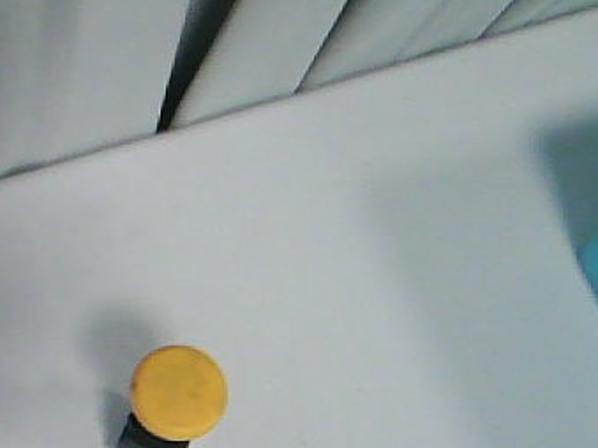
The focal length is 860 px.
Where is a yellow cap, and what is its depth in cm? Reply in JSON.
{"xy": [179, 390], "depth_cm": 34.4}
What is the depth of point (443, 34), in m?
0.502
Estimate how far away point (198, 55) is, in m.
0.430
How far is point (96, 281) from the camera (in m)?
0.434
